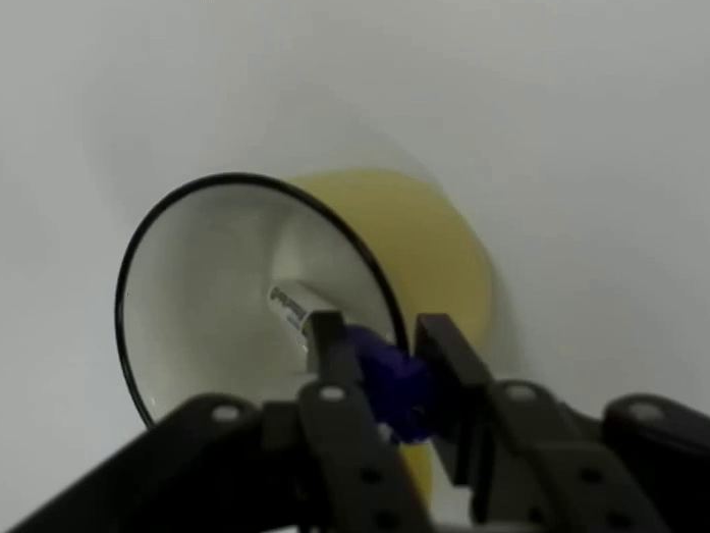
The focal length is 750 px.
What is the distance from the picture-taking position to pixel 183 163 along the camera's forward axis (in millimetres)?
300

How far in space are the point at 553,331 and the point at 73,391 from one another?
8.80 inches

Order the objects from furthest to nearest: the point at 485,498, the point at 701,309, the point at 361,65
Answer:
the point at 361,65
the point at 701,309
the point at 485,498

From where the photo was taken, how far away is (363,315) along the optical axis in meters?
0.256

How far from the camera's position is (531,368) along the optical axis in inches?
10.55

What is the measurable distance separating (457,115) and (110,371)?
195 mm

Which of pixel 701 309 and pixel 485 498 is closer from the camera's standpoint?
pixel 485 498

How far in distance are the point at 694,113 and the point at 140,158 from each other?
0.201 meters

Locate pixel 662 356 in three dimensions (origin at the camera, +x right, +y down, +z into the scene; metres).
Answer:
(0.096, 0.029, 0.253)

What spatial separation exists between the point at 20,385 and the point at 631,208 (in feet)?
0.953

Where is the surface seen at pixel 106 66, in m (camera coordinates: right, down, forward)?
(-0.104, -0.084, 0.303)

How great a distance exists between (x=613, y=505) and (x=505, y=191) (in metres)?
0.171

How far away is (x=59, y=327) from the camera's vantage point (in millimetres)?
344

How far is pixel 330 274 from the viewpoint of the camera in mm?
261

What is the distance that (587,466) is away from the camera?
0.105 m

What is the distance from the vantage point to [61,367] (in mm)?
349

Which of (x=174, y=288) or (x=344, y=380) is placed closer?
(x=344, y=380)

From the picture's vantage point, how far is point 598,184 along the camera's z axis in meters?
0.248

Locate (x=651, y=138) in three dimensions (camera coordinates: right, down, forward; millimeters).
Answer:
(88, -39, 240)

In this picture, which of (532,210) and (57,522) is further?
(532,210)

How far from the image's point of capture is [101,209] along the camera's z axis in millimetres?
320

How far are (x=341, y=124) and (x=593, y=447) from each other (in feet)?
0.605

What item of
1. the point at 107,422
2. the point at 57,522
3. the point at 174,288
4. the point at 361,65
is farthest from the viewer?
the point at 107,422
